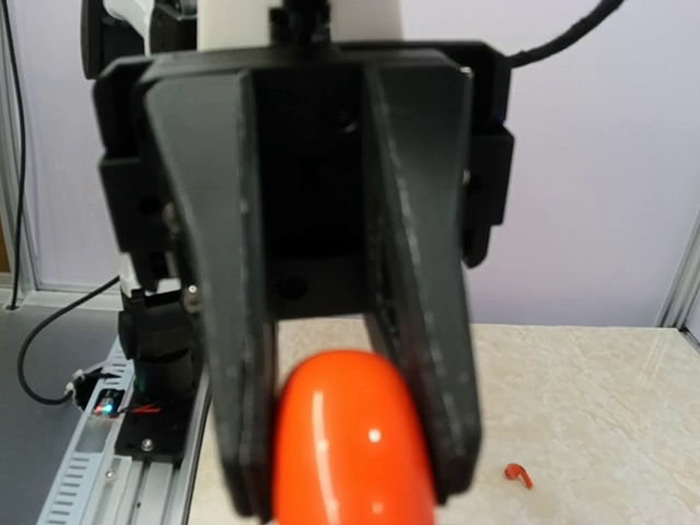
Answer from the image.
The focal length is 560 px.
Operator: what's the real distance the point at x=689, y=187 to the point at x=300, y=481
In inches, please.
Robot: 35.4 in.
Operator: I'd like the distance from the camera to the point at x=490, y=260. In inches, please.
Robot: 31.7 in.
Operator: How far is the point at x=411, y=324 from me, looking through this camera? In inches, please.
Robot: 3.0 in.
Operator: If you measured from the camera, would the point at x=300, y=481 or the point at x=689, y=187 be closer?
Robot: The point at x=300, y=481.
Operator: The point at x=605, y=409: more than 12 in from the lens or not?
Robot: Yes.
